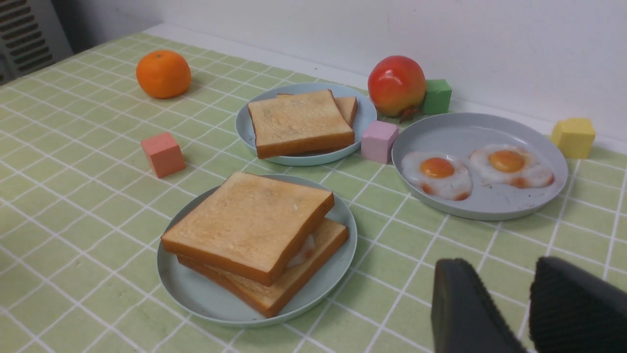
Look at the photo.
Question: Who is nearer to the camera, the point at (239, 113) or the point at (525, 175)?
Answer: point at (525, 175)

Question: Measure the straight-line distance from the point at (239, 113) to the point at (273, 27). I need it in centimetres.
Answer: 25.2

Question: Report the depth value at the point at (301, 160). I need it in centimetres.
Answer: 52.7

